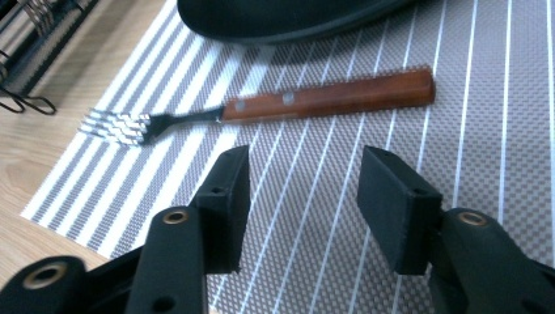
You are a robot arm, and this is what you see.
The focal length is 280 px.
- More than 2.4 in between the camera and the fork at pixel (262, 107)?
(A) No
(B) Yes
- (B) Yes
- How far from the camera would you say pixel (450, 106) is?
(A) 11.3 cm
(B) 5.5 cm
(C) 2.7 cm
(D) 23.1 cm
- (A) 11.3 cm
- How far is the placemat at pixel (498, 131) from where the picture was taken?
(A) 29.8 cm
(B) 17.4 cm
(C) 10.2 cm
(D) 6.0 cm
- (C) 10.2 cm
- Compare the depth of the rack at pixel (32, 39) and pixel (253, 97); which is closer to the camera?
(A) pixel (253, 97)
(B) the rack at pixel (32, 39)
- (A) pixel (253, 97)
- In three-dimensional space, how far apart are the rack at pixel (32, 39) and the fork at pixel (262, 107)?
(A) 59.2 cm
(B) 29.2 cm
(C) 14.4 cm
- (B) 29.2 cm
